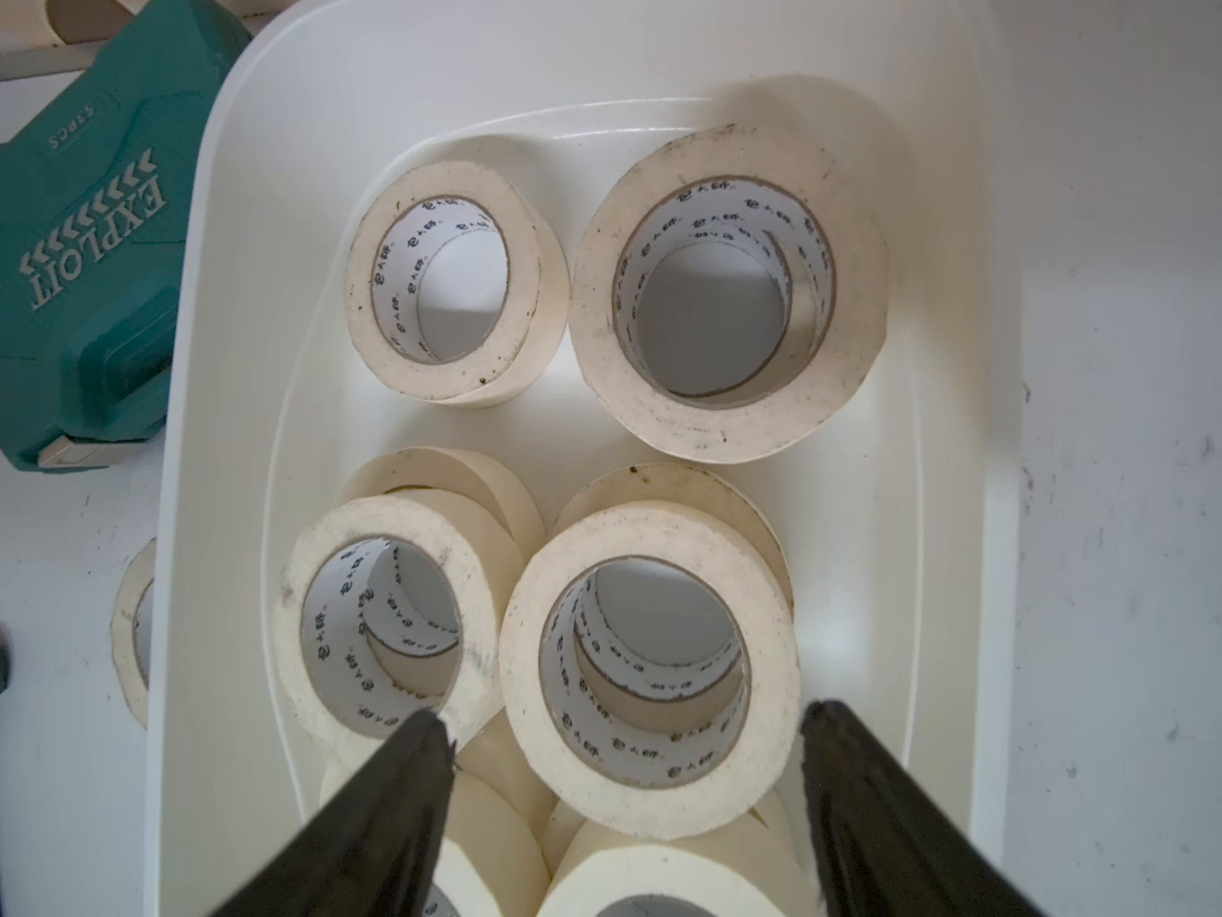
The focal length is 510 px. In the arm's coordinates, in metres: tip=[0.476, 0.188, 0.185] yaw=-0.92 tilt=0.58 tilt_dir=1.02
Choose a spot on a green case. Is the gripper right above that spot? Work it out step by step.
Green case: pixel (63, 221)
Spot straight below the gripper: (691, 584)
Offset right in the picture ≈ -0.363 m
Offset up in the picture ≈ 0.191 m
Picture right, in the arm's axes = (cos(yaw), sin(yaw)) = (cos(-0.92), sin(-0.92)) = (0.606, -0.796)
Picture up, in the arm's axes = (-sin(yaw), cos(yaw)) = (0.796, 0.606)
Move = offset right * picture right + offset up * picture up = -0.363 * (0.606, -0.796) + 0.191 * (0.796, 0.606) = (-0.068, 0.405) m
Goal = tip + move = (0.476, 0.188) + (-0.068, 0.405) = (0.408, 0.593) m
Distance to move = sqrt((-0.068)^2 + 0.405^2) = 0.411 m
Lined up (within 0.02 m)? 0.411 >= 0.02, so no
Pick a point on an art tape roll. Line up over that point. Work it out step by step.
Art tape roll: pixel (751, 189)
Spot straight below the gripper: (691, 584)
Offset right in the picture ≈ 0.030 m
Offset up in the picture ≈ 0.151 m
Picture right, in the arm's axes = (cos(yaw), sin(yaw)) = (cos(-0.92), sin(-0.92)) = (0.606, -0.796)
Picture up, in the arm's axes = (-sin(yaw), cos(yaw)) = (0.796, 0.606)
Move = offset right * picture right + offset up * picture up = 0.030 * (0.606, -0.796) + 0.151 * (0.796, 0.606) = (0.138, 0.068) m
Goal = tip + move = (0.476, 0.188) + (0.138, 0.068) = (0.614, 0.256) m
Distance to move = sqrt(0.138^2 + 0.068^2) = 0.154 m
Lined up before the move (within 0.02 m)? 0.154 >= 0.02, so no
